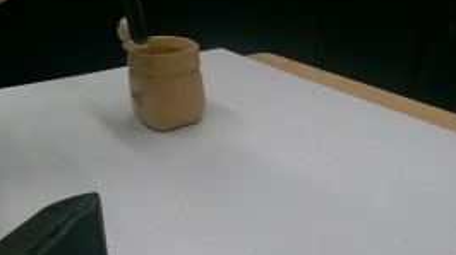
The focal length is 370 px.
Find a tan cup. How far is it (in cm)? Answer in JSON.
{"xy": [165, 77], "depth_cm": 35.2}
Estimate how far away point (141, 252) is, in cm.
23.6
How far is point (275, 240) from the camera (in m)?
0.248
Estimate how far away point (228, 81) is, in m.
0.514
